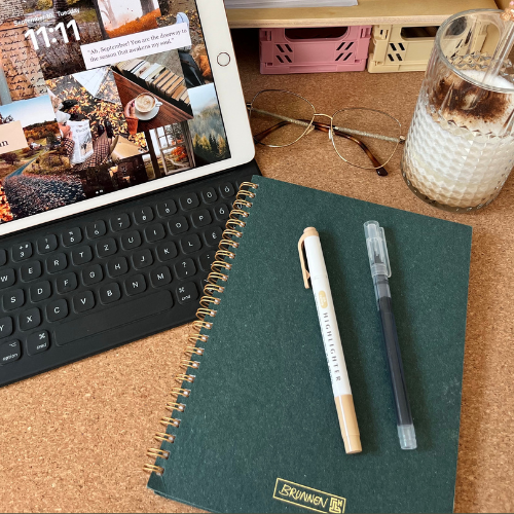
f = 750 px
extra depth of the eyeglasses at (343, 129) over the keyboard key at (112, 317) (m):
0.100
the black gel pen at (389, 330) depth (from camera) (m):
0.457
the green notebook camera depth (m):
0.453
